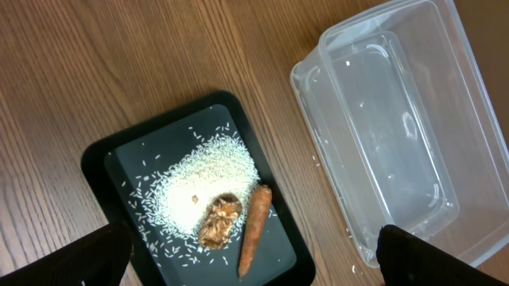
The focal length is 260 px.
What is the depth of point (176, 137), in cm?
32.8
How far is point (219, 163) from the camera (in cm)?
33.5
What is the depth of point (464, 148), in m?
0.360
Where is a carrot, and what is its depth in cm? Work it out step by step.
Pixel: (260, 201)
Edges: (248, 270), (263, 186)
Span in pixels = √((263 - 248)² + (270 - 186)²) = 85 px
True span ≈ 11.3 cm
Depth = focal length · true span / span in pixels = 260 · 11.3 / 85 = 34.6 cm
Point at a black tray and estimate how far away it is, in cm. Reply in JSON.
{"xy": [119, 157], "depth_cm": 31.2}
